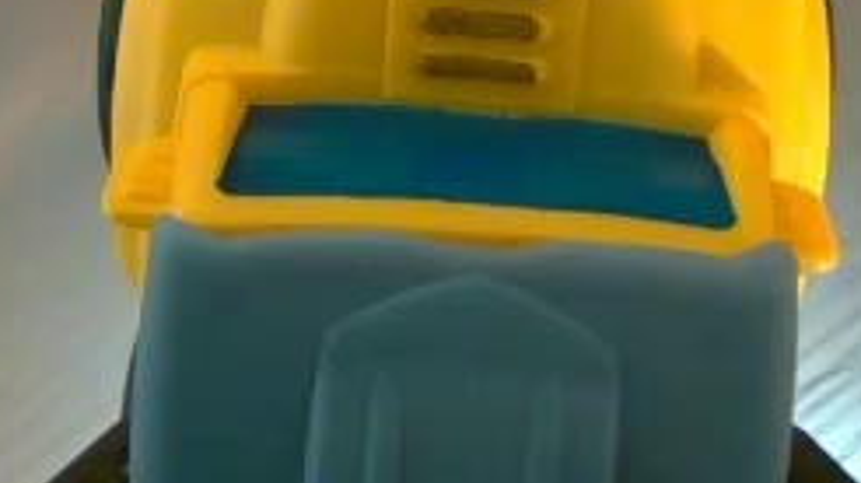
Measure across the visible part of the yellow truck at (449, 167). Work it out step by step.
Physical span ≈ 5.1 cm
Edge pixels: (111, 158), (821, 178)
Span in pixels = sqrt((821 - 111)^2 + (178 - 158)^2) = 710 px
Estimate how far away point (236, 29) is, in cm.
8.1
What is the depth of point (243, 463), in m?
0.067
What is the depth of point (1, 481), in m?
0.200
